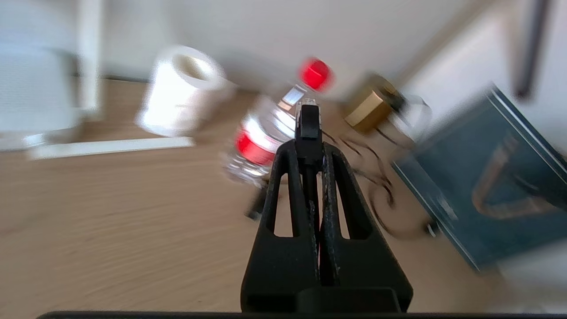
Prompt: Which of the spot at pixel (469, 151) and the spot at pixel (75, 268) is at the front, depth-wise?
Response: spot at pixel (75, 268)

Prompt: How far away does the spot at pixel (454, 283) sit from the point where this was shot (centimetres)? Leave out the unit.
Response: 59.8

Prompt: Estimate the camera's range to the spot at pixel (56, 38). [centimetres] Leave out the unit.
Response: 34.5

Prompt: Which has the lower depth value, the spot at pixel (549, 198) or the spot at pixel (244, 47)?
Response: spot at pixel (244, 47)

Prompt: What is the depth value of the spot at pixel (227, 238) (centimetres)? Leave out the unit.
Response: 37.6

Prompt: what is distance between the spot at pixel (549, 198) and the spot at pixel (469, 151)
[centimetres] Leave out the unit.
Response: 16.7

